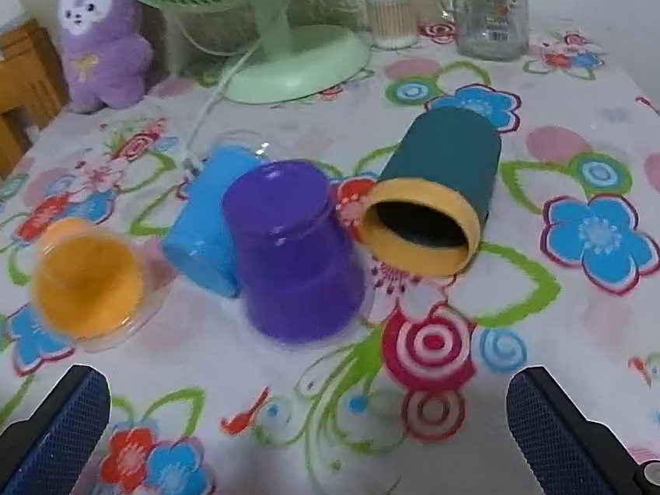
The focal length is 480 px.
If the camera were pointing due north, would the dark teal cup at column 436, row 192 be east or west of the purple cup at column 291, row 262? East
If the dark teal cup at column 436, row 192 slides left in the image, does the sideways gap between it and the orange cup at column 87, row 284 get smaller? Yes
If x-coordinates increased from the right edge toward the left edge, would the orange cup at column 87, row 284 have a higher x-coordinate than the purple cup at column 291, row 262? Yes
